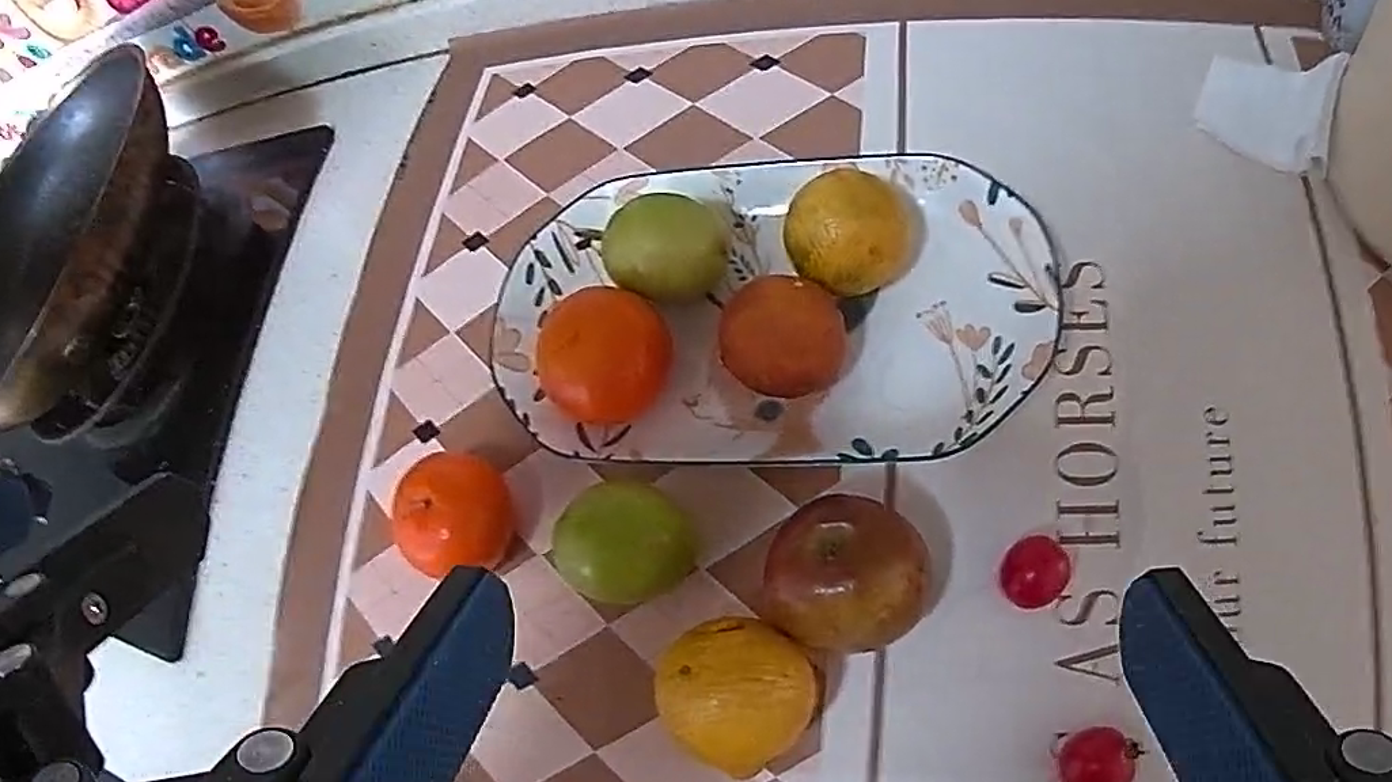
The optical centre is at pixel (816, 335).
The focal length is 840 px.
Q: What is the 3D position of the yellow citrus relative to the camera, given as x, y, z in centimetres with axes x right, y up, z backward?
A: (-2.7, -12.6, -28.5)
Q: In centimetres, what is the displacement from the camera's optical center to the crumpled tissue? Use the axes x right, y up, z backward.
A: (24.7, 13.1, -40.4)
